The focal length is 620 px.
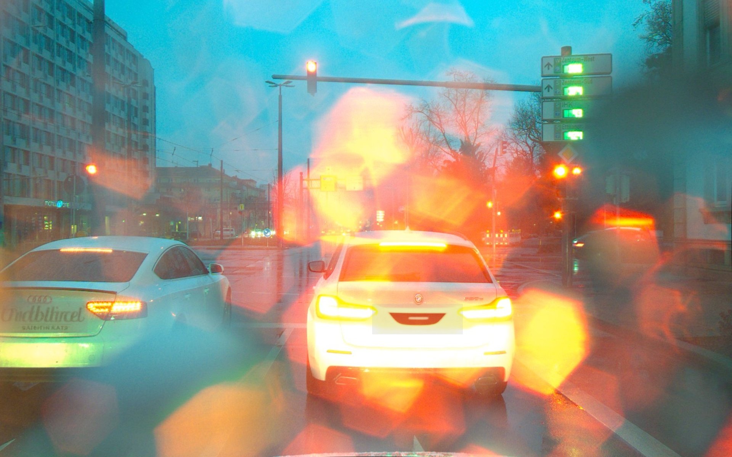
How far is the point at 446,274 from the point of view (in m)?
4.90

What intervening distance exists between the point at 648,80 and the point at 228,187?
37370mm

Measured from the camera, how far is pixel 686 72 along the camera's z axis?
604 inches

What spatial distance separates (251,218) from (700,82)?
36757 mm

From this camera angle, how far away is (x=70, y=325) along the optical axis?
4983 mm

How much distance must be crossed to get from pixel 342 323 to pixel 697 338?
19.6 ft

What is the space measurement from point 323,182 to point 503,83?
5342 cm

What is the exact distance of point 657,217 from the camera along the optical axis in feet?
51.9

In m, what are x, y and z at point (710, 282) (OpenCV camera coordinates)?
(8.50, 1.38, 15.45)

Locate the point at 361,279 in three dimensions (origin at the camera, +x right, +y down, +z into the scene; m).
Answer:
(-0.08, 0.42, 4.89)

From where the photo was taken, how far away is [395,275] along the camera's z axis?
4.89 m

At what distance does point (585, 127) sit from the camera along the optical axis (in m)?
16.3

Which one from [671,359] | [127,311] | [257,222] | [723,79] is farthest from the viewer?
[257,222]

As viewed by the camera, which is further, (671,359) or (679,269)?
(679,269)

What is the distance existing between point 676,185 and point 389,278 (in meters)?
13.2

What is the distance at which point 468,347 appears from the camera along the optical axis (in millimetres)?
4828

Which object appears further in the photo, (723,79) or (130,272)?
(723,79)

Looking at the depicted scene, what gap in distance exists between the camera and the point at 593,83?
637 inches

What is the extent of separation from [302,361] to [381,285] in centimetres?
84

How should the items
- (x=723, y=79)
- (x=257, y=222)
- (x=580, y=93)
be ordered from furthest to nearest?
(x=257, y=222)
(x=580, y=93)
(x=723, y=79)

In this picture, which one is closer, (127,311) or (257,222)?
(127,311)

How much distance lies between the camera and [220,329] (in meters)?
8.00

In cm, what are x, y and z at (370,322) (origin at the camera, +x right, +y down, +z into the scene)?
(-1, 73, 485)
